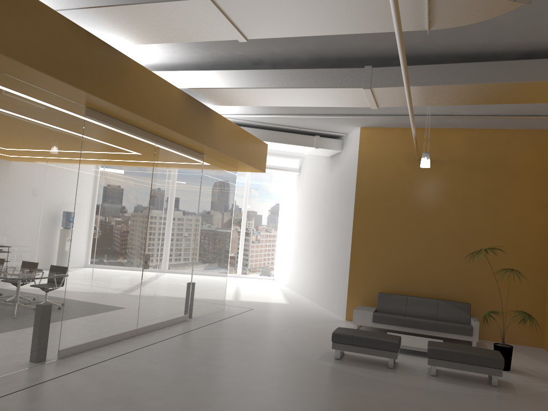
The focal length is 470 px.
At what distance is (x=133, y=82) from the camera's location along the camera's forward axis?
20.9 feet

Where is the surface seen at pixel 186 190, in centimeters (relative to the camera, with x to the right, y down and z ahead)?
(-165, -29, 893)

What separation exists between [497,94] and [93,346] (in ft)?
22.0

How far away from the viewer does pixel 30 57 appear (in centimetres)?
476

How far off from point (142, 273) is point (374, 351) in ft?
12.7

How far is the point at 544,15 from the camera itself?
524 centimetres

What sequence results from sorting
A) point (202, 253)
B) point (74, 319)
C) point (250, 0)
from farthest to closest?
point (202, 253) > point (74, 319) > point (250, 0)

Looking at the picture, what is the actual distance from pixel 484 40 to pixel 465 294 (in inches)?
233

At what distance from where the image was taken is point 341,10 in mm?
4734

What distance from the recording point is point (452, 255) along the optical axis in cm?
1028

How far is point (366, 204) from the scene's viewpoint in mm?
10948

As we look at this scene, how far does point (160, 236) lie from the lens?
817cm

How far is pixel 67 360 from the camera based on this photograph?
19.9 ft

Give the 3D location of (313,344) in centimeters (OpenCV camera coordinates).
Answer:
(69, 239, 818)

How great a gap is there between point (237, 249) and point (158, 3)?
1415cm

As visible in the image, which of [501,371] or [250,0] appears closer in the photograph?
[250,0]

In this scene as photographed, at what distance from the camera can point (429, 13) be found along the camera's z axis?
4.62m

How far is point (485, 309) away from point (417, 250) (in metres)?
1.82

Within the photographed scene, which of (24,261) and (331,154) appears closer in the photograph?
(24,261)

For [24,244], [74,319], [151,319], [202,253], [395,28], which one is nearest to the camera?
[395,28]

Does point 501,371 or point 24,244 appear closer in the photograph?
point 24,244

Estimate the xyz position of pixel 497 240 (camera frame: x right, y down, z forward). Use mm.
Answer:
(4721, 741, 10028)

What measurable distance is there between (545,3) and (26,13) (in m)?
5.31
